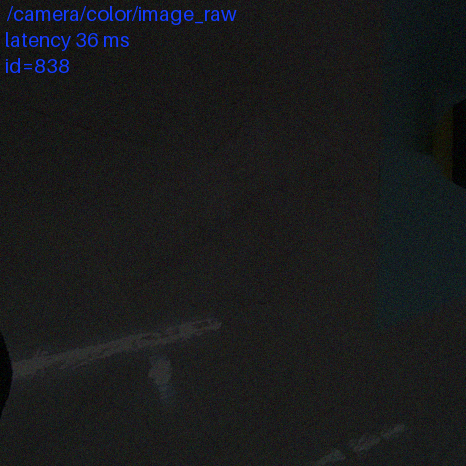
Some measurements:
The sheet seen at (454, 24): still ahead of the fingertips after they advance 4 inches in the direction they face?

Yep

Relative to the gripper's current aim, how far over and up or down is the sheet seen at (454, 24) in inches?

4.5 inches right, then 0.9 inches up

